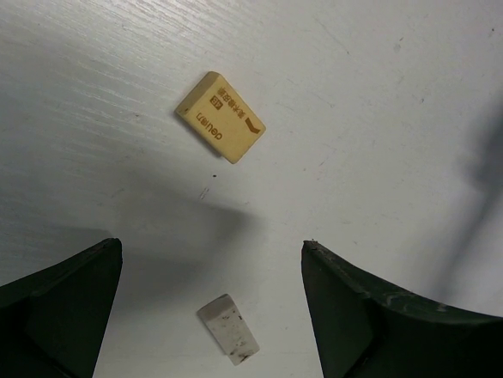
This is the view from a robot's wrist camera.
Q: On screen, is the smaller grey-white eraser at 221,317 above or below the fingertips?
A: below
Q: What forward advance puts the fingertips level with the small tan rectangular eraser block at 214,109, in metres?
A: around 0.034 metres
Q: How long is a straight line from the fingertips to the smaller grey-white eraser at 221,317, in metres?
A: around 0.065 metres
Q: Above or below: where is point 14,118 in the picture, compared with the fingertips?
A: above
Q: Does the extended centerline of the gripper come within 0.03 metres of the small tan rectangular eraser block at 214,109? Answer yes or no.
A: no
